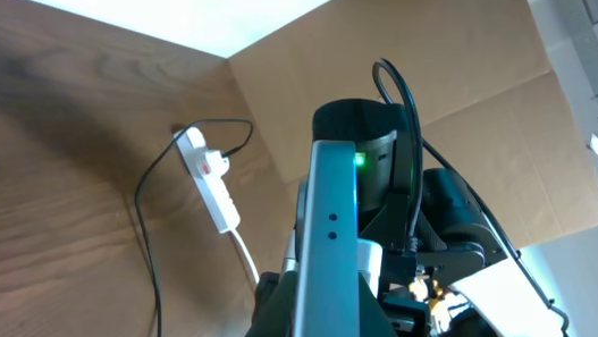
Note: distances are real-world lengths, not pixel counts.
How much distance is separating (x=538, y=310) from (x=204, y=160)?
0.542 meters

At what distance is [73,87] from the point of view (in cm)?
51.5

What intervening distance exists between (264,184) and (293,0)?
476mm

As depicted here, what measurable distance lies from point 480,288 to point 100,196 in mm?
452

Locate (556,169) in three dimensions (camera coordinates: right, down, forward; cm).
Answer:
(65.1, 0.3, 89.1)

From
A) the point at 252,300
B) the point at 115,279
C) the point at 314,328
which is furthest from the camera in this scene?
the point at 252,300

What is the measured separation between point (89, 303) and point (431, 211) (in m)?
0.375

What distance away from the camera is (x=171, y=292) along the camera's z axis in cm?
53.5

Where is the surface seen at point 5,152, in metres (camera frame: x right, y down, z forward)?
(-0.304, -0.017, 0.395)

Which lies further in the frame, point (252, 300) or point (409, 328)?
point (252, 300)

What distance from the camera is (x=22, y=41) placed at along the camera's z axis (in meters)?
0.470

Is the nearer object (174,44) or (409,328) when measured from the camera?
(409,328)

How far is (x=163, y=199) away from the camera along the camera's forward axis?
59.9cm

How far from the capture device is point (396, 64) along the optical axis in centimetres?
95.9

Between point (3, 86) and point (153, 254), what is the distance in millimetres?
268

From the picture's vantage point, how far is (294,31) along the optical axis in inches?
40.69

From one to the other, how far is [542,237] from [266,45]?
35.85 inches

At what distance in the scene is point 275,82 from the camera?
1.078m

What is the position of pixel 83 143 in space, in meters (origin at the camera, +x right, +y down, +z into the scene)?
(-0.281, -0.033, 0.495)

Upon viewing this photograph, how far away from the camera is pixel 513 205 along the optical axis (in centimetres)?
92.6

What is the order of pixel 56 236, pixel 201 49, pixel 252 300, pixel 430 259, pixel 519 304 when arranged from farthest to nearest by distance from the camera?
1. pixel 201 49
2. pixel 252 300
3. pixel 56 236
4. pixel 519 304
5. pixel 430 259

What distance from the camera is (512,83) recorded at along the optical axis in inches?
34.99

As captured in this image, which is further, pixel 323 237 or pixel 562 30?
pixel 562 30
